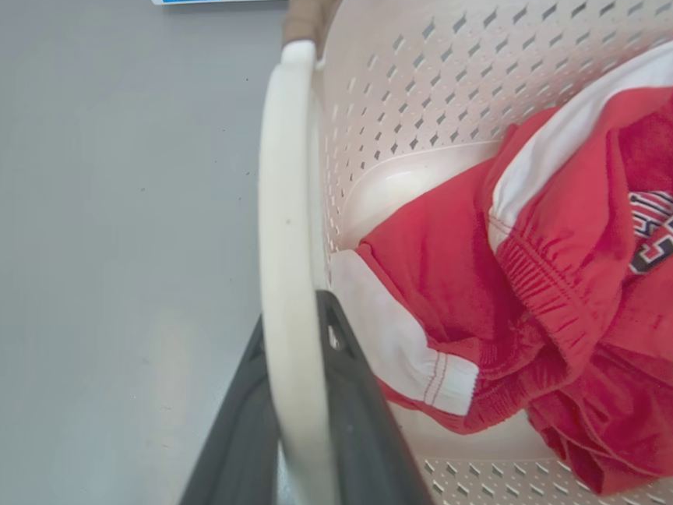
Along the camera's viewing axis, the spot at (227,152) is 41.7 cm out.
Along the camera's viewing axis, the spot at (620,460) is 19.6 cm out.
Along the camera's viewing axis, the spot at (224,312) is 37.8 cm out.
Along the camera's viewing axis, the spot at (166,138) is 41.2 cm out.
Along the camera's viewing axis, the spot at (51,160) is 39.2 cm out.
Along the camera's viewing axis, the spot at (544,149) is 19.6 cm out.
